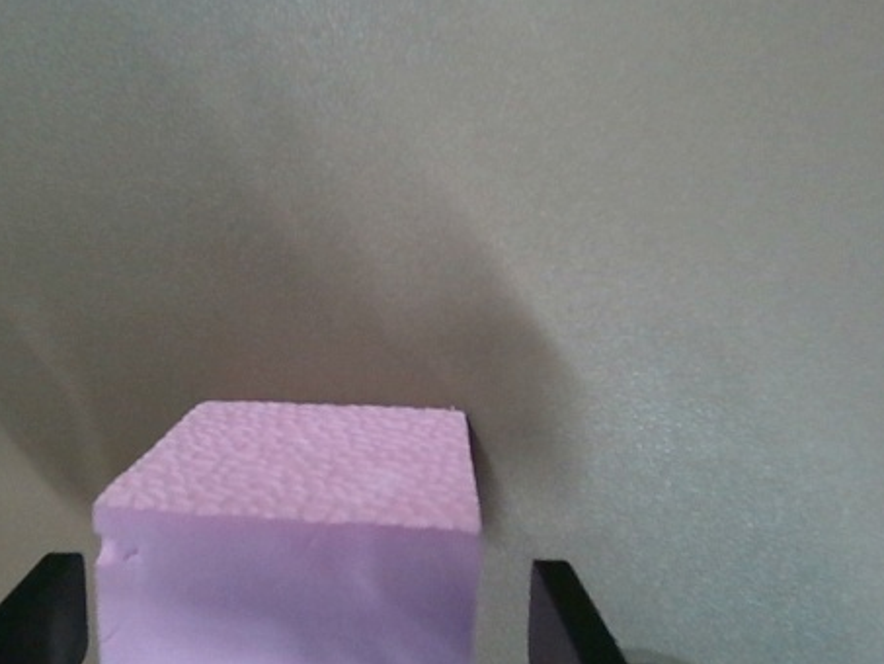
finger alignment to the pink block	Left by 0.0cm; up by 2.8cm
